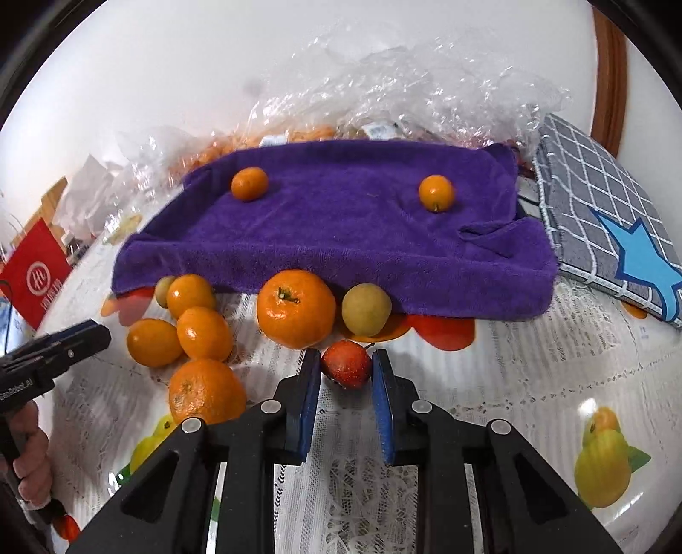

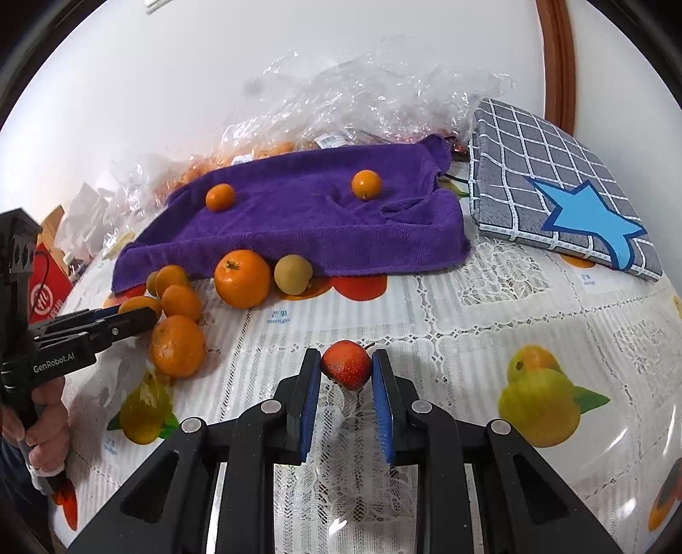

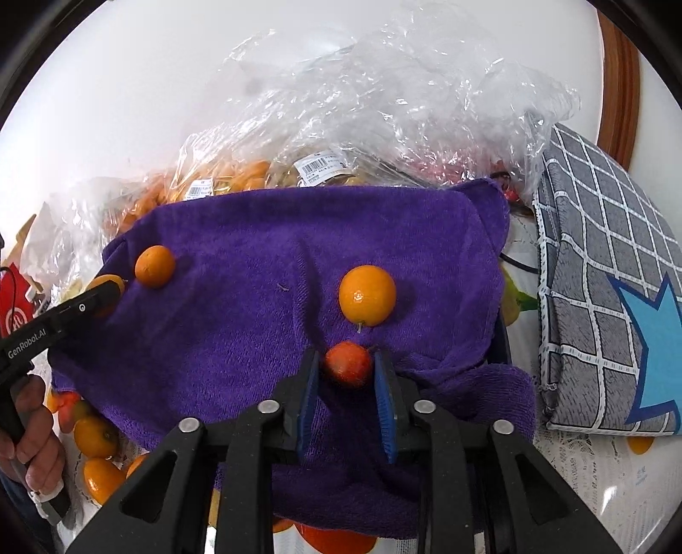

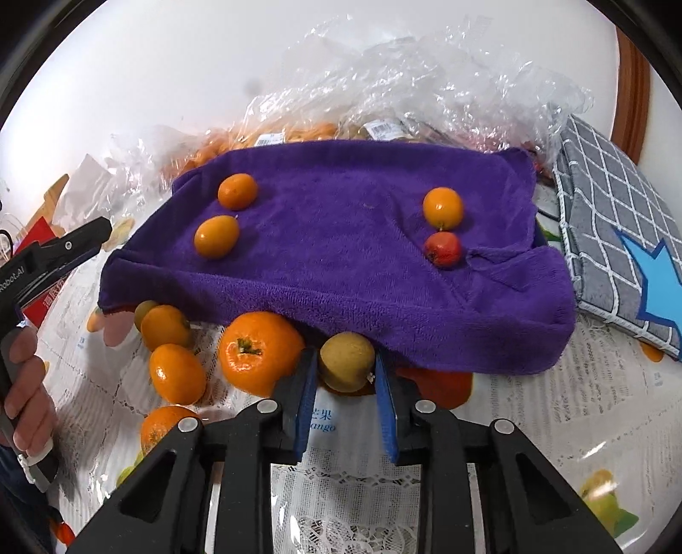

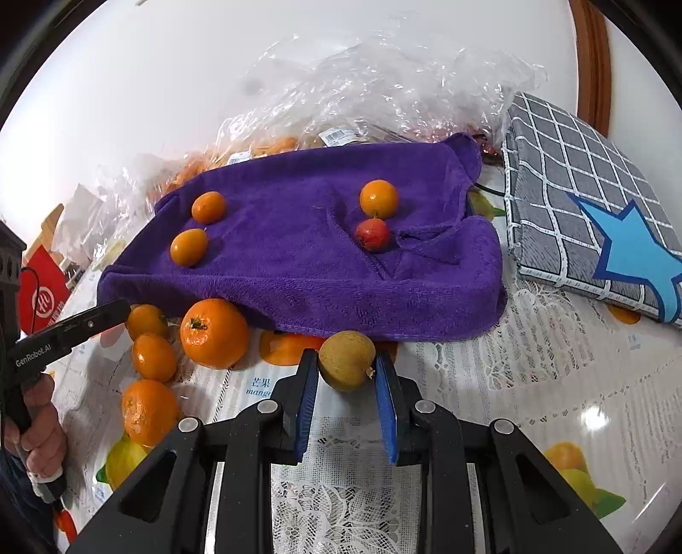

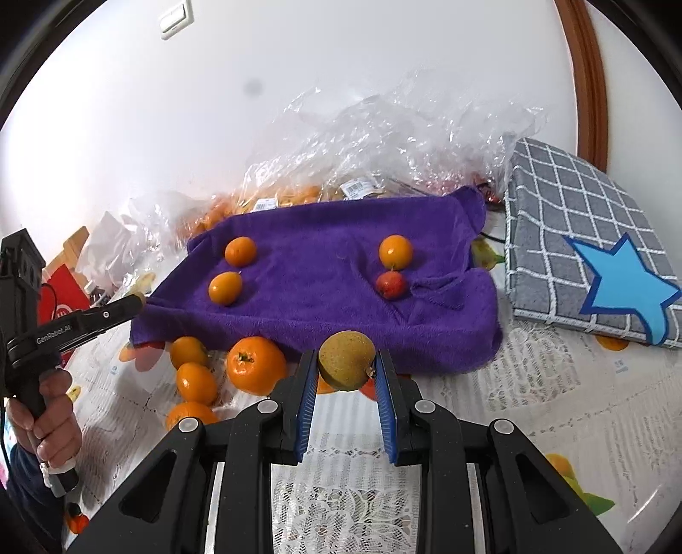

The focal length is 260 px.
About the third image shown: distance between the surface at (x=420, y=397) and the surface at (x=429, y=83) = 25cm
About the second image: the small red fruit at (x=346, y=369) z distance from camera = 10cm
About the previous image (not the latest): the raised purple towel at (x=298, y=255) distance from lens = 20cm
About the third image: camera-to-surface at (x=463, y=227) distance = 16cm
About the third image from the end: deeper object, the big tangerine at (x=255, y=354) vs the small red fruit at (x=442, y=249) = the small red fruit
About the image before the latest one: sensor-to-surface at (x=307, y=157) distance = 28cm
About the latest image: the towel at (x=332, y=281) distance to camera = 25cm
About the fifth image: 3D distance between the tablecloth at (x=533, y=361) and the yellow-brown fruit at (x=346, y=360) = 10cm
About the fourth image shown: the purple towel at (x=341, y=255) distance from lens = 18cm
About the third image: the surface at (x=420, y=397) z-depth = 8cm
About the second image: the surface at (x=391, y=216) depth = 22cm
